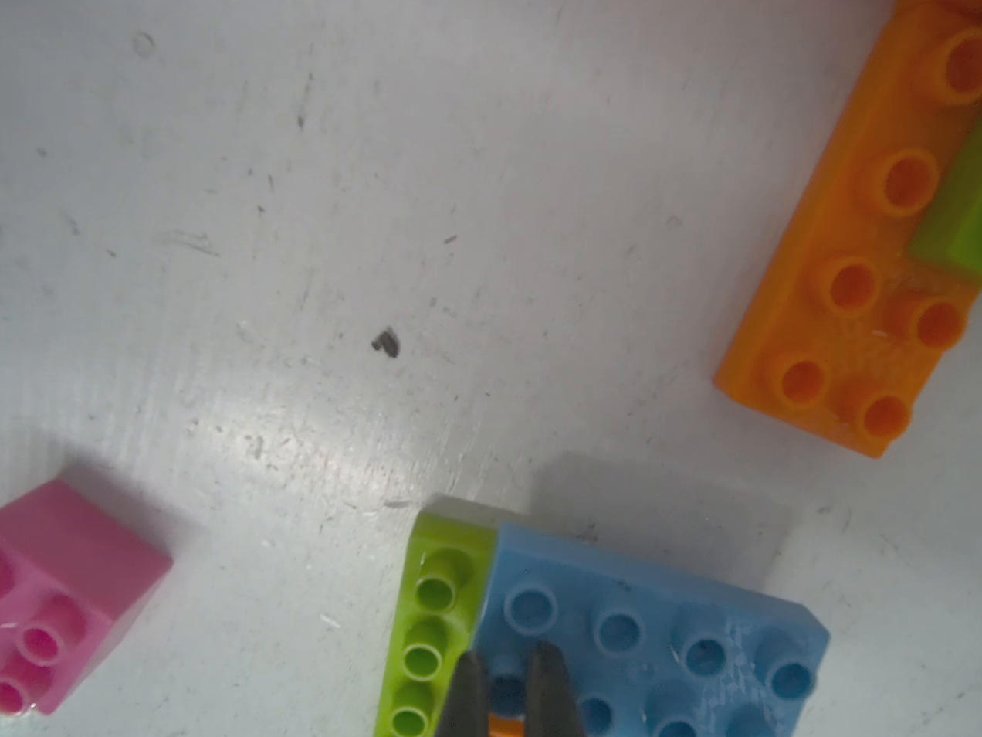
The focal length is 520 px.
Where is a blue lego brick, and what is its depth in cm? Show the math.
Location: (693, 657)
Opposite edges: (482, 613), (805, 699)
Span in the image = √((805 - 482)² + (699 - 613)²) = 334 px
Real span ≈ 5.9 cm
Distance from the camera = focal length × real span / span in the image = 520 × 5.9 / 334 = 9.2 cm
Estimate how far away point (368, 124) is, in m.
0.090
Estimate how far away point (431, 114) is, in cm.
8.9
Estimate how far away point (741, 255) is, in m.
0.095
